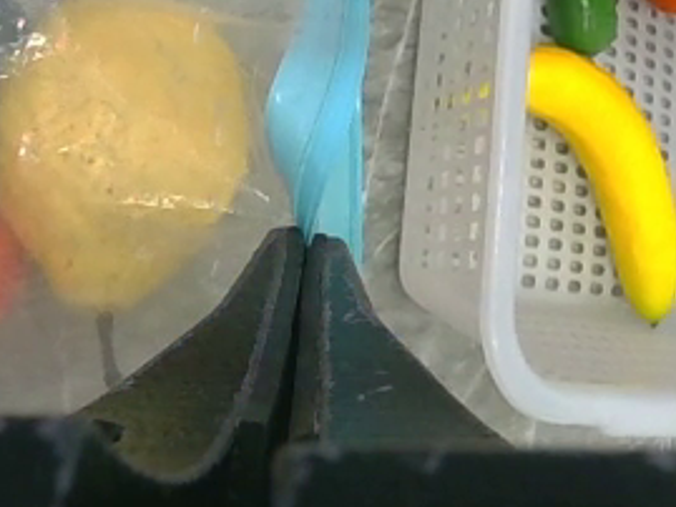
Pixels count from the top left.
Q1. So how far away from us is point (41, 26) in this picture in centimeters? Digits only.
A1. 27.4

Q2. Compared with point (312, 397), is point (41, 209) farther from the camera? Yes or no?
A2. Yes

Q3. Camera-to-point (508, 41) range in centimeters? Digits only.
A3. 33.0

Q4. Camera distance of point (579, 202) in centimeters? Digits only.
A4. 48.8

